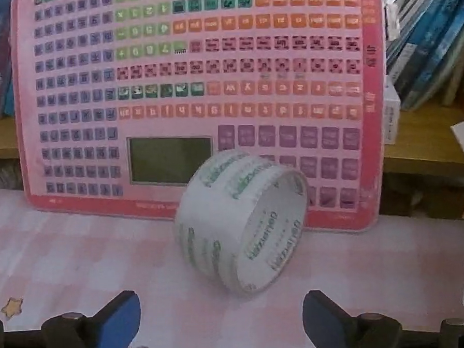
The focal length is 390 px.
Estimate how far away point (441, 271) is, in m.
0.231
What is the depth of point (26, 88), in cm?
30.7
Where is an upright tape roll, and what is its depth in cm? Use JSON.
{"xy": [241, 225], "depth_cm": 19.5}
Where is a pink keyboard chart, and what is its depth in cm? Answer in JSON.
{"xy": [195, 69], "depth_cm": 26.5}
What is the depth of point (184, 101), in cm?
27.5
